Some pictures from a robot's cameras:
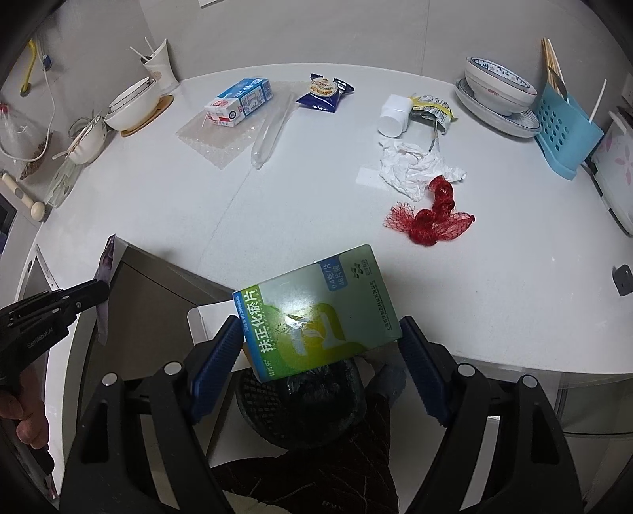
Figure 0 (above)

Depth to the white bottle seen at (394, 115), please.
approximately 275 mm
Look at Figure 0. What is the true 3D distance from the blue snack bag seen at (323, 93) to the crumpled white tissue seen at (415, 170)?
approximately 217 mm
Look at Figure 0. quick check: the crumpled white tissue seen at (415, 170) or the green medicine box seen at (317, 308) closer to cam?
the green medicine box
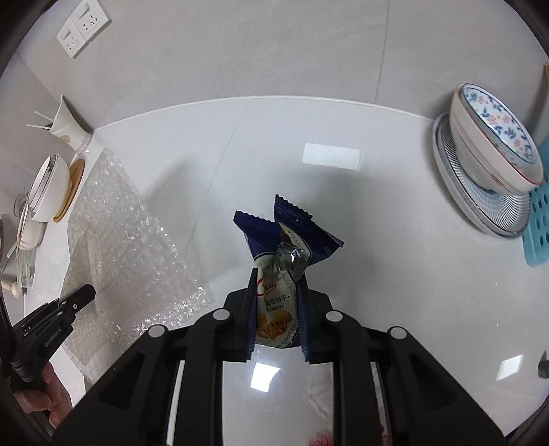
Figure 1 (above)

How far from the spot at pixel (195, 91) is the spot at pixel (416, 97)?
approximately 351 mm
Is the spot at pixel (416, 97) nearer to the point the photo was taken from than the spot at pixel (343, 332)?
nope
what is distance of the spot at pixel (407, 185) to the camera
approximately 205 mm
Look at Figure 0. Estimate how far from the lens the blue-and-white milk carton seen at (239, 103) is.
approximately 325 mm
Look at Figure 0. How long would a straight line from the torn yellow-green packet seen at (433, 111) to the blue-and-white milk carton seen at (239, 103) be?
approximately 305 mm
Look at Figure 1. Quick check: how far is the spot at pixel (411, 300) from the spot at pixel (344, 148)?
approximately 184 mm
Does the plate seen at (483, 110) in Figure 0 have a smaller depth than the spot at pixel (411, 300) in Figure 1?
nope
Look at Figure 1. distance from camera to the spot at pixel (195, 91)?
approximately 294 mm
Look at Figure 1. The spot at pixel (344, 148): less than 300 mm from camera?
yep
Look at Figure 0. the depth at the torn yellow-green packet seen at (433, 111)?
approximately 290 mm
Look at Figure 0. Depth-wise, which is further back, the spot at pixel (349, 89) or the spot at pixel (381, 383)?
the spot at pixel (381, 383)
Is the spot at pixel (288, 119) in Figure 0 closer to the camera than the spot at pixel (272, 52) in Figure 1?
nope
